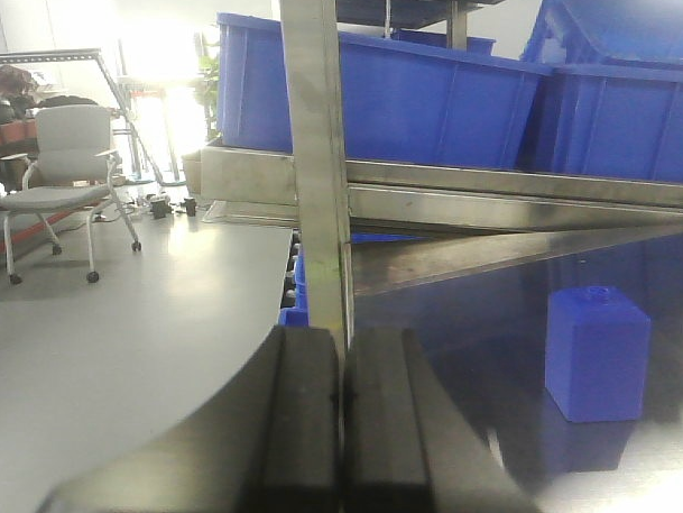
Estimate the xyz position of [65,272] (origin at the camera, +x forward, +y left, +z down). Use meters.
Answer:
(2.821, 1.408, 0.080)

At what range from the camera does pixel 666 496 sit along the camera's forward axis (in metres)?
0.29

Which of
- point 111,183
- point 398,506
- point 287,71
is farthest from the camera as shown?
point 111,183

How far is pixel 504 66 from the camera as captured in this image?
772 millimetres

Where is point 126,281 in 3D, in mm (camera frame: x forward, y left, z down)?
(2652, 1032, 118)

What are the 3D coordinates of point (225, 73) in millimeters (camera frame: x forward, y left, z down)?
(715, 151, -239)

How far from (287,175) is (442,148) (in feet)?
0.79

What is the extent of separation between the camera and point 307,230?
0.68 metres

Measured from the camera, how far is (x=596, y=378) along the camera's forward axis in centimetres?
33.5

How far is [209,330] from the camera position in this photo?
6.852 ft

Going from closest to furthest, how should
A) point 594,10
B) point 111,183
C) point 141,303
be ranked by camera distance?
1. point 594,10
2. point 141,303
3. point 111,183

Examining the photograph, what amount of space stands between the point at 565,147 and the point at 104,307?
2095mm

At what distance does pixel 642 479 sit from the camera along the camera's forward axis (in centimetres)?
29.8

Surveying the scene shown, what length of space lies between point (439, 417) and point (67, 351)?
7.165 ft

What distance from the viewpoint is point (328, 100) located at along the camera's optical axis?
0.64m

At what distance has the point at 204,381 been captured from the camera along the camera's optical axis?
1.76 m

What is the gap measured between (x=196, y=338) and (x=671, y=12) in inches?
66.50

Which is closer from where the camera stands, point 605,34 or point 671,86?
point 671,86

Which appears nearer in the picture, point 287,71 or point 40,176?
point 287,71

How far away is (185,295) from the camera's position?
241.9cm

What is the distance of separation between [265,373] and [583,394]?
11.69 inches

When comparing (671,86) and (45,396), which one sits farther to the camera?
(45,396)

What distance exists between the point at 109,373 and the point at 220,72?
55.51 inches
